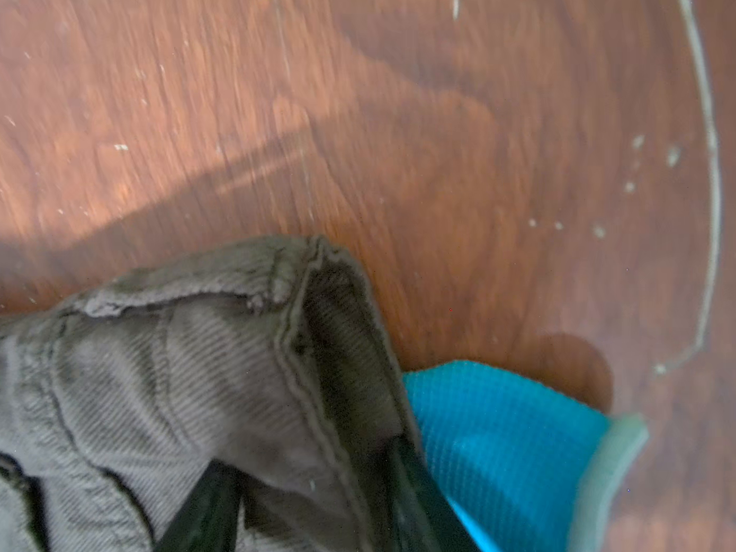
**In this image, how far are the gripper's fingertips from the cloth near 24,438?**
3.5 in

